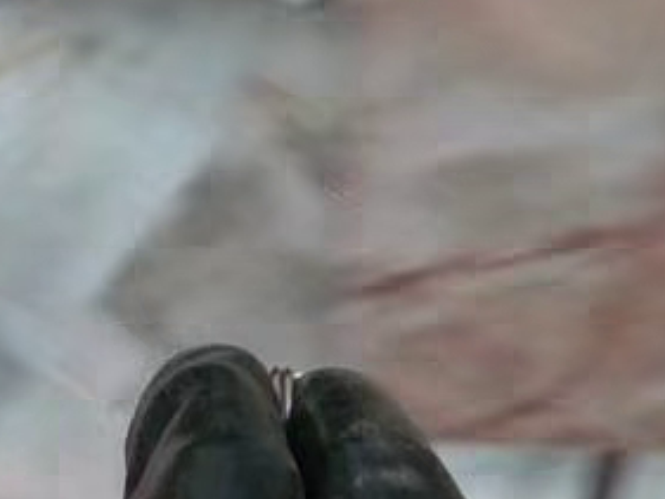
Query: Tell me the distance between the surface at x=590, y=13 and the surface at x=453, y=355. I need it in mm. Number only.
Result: 214
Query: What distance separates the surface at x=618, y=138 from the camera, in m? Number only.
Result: 0.395
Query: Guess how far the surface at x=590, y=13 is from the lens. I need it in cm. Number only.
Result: 35.0
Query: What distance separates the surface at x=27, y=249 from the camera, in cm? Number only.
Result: 94.5
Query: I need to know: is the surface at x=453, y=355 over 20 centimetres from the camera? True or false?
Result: True.
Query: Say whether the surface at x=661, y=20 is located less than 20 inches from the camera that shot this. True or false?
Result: True.
